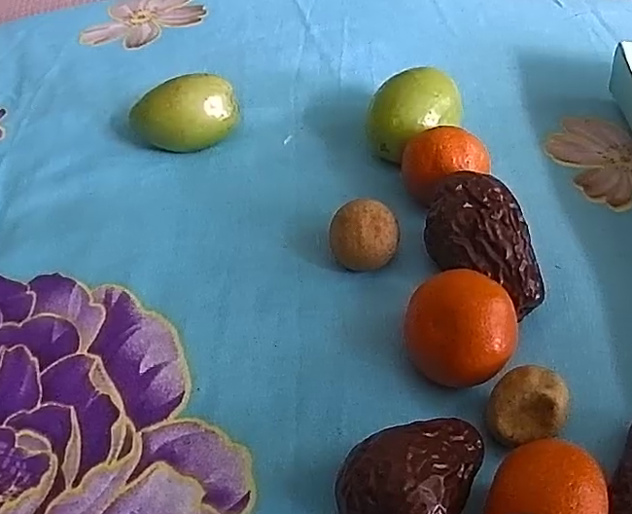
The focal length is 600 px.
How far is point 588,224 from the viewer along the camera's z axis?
231 millimetres

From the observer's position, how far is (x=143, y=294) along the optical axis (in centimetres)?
21.2

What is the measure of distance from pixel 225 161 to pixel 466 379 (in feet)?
0.49

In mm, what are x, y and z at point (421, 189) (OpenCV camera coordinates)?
(41, -27, 230)

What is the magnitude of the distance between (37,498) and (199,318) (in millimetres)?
82

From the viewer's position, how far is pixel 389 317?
20.1 centimetres

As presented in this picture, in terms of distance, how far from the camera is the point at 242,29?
13.90 inches

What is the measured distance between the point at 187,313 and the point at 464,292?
3.73 inches

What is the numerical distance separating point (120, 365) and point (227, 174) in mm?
105

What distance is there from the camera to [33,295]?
214 millimetres

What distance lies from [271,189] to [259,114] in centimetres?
5.9

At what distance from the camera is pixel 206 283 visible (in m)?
0.21

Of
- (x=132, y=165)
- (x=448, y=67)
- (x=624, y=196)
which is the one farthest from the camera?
(x=448, y=67)

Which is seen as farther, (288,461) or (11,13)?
(11,13)

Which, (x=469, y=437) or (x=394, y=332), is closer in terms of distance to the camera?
(x=469, y=437)

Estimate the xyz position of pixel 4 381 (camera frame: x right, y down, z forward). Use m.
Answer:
(-0.108, 0.042, 0.185)

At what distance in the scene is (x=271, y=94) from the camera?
0.30 meters

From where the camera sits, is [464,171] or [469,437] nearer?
[469,437]

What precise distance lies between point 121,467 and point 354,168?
15.8cm

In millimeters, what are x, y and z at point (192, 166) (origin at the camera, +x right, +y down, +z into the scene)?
(-56, -42, 267)

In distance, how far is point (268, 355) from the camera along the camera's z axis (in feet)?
0.63

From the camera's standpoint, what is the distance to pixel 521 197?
243 mm

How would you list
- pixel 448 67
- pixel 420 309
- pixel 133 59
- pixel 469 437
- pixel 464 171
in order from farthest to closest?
1. pixel 133 59
2. pixel 448 67
3. pixel 464 171
4. pixel 420 309
5. pixel 469 437
